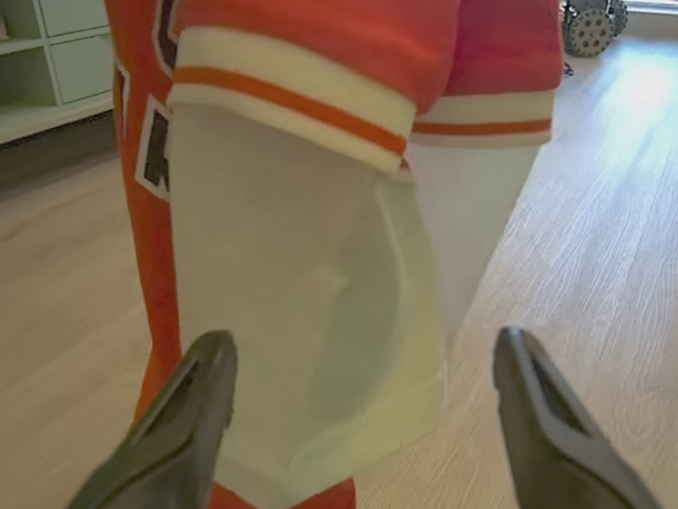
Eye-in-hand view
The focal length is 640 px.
distance camera the surface at (54,366)
In mm, please. Roughly is fine. Format: JSON
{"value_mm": 942}

I'm trying to tell which is farther from the camera, the surface at (643,321) or the surface at (54,103). Format: JSON
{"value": "surface at (54,103)"}

Work out how far the surface at (490,486) is from the camera's viewpoint. In mm, please. Roughly is fine. Format: JSON
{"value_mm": 725}

In this picture, how far from the camera is the surface at (493,311)? In mm, please. Roughly is fine. Format: JSON
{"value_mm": 1036}

Checking: how far is the surface at (5,197) from my camera right now? In mm, please. Roughly is fine. Format: JSON
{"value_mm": 1517}

